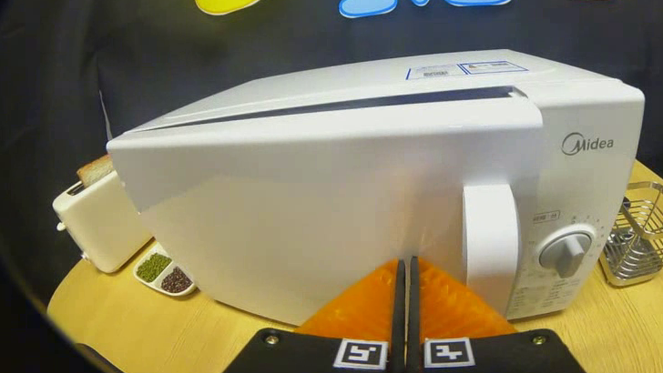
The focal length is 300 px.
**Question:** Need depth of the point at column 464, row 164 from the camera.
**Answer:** 10.6 cm

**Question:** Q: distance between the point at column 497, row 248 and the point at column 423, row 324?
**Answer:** 4.3 cm

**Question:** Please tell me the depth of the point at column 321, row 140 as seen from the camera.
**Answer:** 11.9 cm

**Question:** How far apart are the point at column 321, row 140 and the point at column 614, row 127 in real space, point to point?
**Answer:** 13.0 cm

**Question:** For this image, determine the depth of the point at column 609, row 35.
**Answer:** 31.2 cm

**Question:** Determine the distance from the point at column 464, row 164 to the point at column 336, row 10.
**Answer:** 54.4 cm

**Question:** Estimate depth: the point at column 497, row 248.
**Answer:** 9.7 cm

